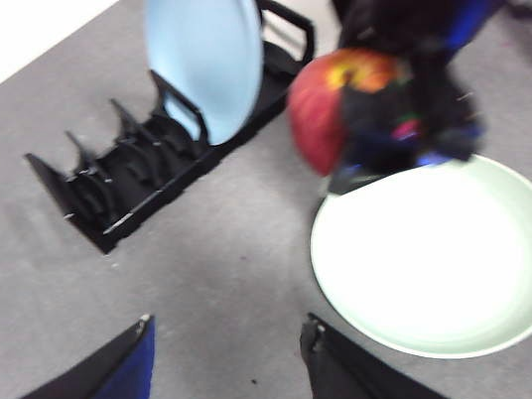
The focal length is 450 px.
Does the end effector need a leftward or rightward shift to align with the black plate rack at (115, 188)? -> left
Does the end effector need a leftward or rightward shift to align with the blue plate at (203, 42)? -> left
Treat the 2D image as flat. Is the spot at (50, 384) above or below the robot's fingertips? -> below
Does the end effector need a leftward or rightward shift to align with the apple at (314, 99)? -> right
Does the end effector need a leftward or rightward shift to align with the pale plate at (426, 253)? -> right
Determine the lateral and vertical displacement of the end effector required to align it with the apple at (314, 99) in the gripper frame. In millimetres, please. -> right 49, up 56
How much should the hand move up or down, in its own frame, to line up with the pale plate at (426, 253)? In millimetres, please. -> down 84
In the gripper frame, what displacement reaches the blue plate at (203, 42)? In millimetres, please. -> left 28, up 101, forward 424
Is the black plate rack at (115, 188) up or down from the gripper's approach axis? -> down
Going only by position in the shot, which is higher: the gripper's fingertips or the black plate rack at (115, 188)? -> the black plate rack at (115, 188)
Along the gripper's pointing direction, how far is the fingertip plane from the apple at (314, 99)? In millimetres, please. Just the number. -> 157
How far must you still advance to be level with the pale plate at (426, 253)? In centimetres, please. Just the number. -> 26.4
